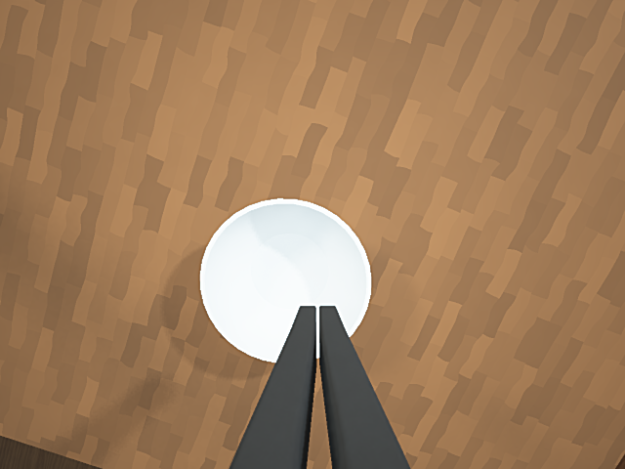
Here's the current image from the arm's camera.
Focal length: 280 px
camera depth of point x=39, y=61: 20.3 centimetres.
direct distance point x=573, y=349–the bowl at x=281, y=274: 25.3 centimetres.
distance camera to the bowl at x=281, y=274: 22.2 centimetres.
camera range to point x=38, y=123: 21.0 centimetres.
camera range to point x=19, y=191: 21.8 centimetres.
distance from camera to point x=442, y=254: 22.1 centimetres.
distance point x=39, y=61 to point x=38, y=123: 4.4 centimetres.
direct distance point x=294, y=45–point x=563, y=117: 20.5 centimetres.
